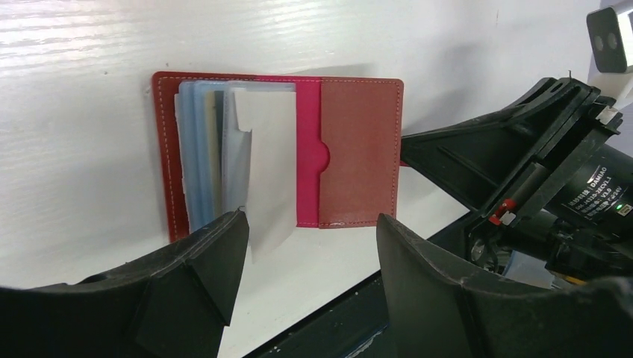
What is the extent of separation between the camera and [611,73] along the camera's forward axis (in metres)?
0.210

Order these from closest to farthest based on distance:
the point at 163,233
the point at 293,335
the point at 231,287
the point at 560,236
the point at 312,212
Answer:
1. the point at 231,287
2. the point at 163,233
3. the point at 312,212
4. the point at 293,335
5. the point at 560,236

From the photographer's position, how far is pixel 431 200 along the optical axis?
0.345 m

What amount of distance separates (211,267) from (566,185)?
0.219m

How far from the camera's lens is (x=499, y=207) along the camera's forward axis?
21.9 centimetres

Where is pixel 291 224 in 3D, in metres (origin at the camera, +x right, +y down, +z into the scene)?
(-0.020, 0.029, 0.221)

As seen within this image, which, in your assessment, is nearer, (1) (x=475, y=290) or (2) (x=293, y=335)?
(1) (x=475, y=290)

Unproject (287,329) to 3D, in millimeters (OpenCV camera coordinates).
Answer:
(-28, 120, 263)

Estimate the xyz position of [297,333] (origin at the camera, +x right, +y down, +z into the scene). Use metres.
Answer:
(-0.020, 0.126, 0.269)

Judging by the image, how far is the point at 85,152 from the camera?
6.13 inches

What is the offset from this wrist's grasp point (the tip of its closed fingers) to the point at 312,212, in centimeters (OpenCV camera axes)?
(-0.1, 0.4, 7.5)

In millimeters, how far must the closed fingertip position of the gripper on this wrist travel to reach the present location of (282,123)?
70

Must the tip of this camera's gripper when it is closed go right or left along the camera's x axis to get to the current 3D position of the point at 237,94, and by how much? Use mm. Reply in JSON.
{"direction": "left", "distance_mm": 37}

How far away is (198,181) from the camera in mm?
182

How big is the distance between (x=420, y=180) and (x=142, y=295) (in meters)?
0.296

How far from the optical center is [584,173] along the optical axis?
202mm

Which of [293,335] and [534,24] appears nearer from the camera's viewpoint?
[293,335]

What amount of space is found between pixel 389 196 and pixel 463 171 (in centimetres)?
5.5

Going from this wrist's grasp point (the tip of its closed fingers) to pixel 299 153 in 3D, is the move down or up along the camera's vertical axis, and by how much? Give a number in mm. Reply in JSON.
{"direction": "up", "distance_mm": 36}

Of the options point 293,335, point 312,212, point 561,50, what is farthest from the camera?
point 561,50

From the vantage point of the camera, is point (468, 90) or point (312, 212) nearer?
point (312, 212)

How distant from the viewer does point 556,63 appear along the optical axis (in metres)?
0.459

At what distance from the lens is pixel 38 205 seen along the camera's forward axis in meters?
0.149

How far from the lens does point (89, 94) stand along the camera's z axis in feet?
0.497

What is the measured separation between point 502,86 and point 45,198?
17.03 inches

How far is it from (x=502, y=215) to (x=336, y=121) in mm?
129

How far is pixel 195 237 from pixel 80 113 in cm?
9.9
